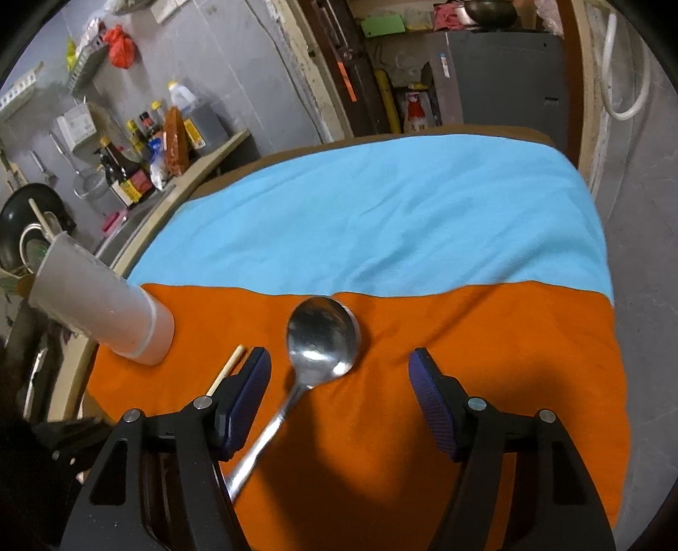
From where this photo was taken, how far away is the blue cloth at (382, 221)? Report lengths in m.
roughly 0.170 meters

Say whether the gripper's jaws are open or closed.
The gripper's jaws are open.

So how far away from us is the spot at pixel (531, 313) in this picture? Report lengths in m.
roughly 0.107 meters

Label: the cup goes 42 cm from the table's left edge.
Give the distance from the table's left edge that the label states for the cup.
The label says the cup goes 42 cm from the table's left edge.

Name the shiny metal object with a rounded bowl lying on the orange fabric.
A metal spoon.

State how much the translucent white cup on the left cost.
The photo can't show its price.

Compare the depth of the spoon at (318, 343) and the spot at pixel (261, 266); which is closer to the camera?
the spoon at (318, 343)

